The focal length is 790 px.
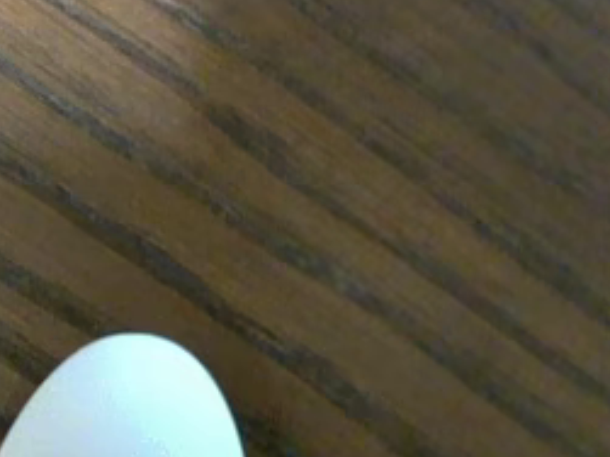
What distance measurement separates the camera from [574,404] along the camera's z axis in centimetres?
10.2

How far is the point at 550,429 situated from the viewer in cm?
10.1

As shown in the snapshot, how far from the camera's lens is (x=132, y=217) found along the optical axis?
0.090 meters

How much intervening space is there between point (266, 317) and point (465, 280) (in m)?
0.024

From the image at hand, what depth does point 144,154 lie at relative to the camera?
0.090 metres

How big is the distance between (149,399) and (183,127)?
0.031 metres

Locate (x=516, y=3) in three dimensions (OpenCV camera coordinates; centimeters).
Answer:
(2.3, -2.5, 9.8)

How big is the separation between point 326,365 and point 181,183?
0.028m

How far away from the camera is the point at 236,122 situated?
0.303 feet

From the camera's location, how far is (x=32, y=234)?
0.288 feet

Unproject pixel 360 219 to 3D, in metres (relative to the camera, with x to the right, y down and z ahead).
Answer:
(0.006, -0.001, 0.096)

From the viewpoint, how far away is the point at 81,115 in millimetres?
89

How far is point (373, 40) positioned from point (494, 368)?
41 millimetres

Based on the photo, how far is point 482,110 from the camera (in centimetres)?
9.8

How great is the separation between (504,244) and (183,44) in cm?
4.4

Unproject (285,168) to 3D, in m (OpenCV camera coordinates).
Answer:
(-0.003, -0.007, 0.094)

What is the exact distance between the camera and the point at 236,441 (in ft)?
0.285

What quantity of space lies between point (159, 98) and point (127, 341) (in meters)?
0.028
